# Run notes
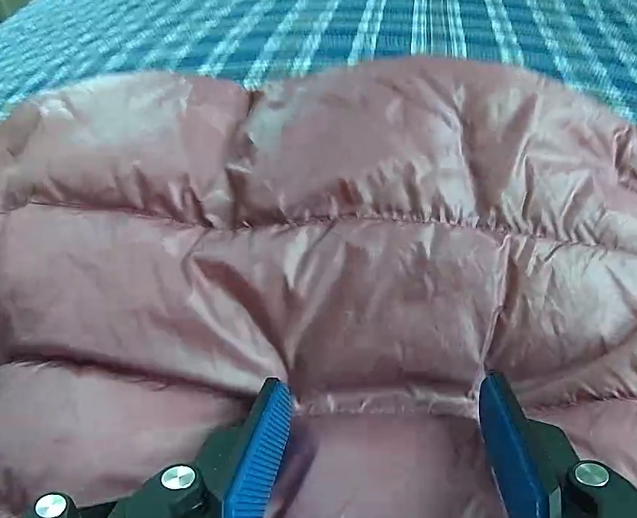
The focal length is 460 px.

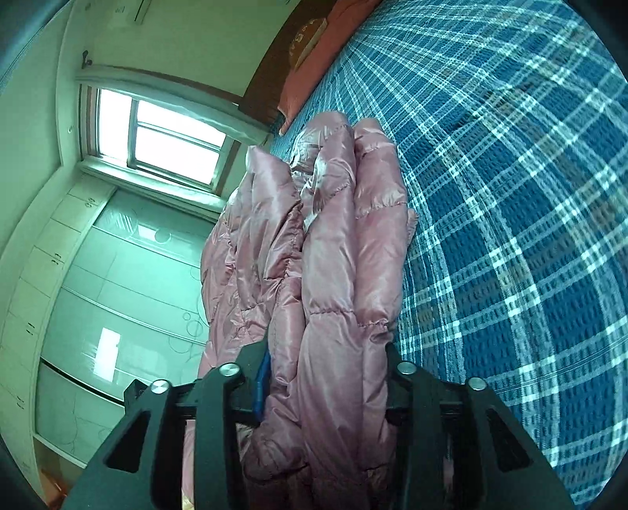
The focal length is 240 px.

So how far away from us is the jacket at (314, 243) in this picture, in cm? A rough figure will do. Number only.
12
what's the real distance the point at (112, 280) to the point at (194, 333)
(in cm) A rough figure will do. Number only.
98
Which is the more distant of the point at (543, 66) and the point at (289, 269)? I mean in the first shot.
point at (543, 66)
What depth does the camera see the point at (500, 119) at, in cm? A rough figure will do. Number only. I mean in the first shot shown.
18
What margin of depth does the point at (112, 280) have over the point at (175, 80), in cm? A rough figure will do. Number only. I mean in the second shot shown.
40
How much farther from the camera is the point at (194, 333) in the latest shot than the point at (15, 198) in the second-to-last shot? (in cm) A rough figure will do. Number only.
177
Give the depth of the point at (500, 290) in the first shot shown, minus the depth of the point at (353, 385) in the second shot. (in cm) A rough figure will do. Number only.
7
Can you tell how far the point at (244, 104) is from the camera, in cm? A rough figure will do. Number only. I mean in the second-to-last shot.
23
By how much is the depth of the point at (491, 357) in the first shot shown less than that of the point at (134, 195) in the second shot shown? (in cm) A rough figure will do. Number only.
201
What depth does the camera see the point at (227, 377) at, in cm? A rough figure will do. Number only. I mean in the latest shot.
7
